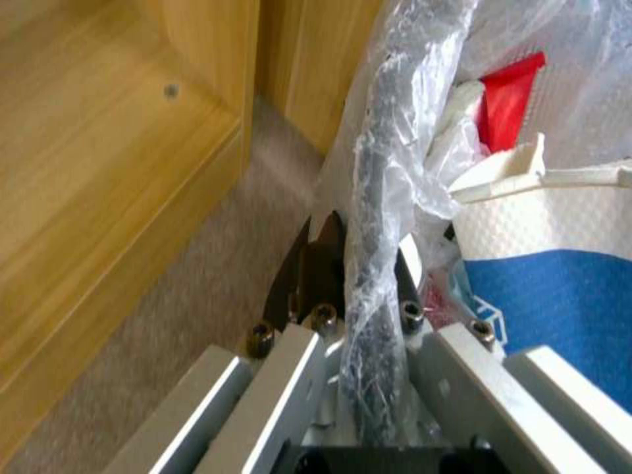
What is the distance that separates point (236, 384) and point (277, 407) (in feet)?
0.055

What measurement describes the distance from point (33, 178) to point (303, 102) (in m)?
0.303

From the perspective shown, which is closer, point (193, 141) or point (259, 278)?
point (193, 141)

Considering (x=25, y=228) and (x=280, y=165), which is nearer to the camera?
(x=25, y=228)

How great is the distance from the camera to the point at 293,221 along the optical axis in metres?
0.432

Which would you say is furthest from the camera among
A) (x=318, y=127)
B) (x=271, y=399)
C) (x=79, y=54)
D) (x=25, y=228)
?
(x=318, y=127)

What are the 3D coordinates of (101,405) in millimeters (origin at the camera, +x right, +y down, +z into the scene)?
(-212, 124, 314)

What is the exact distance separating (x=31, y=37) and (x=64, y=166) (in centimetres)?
12.4

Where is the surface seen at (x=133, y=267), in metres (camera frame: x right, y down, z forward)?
(-0.175, 0.021, 0.308)

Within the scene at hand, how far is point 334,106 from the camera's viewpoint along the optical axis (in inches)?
16.44

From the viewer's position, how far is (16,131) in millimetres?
281

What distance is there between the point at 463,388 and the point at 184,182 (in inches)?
11.62

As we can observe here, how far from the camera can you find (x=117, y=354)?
33.2 cm

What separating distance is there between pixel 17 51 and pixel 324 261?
375mm

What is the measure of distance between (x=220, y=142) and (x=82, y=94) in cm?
13.5

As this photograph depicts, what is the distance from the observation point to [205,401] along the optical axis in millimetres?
75

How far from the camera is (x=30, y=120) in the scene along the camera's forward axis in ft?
0.945

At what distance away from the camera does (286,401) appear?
7.4 cm

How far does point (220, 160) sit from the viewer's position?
0.358m

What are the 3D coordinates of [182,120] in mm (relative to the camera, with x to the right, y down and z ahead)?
(-139, -93, 333)

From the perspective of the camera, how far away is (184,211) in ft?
1.120

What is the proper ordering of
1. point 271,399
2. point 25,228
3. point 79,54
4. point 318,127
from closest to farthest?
point 271,399, point 25,228, point 79,54, point 318,127

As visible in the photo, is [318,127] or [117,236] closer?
[117,236]
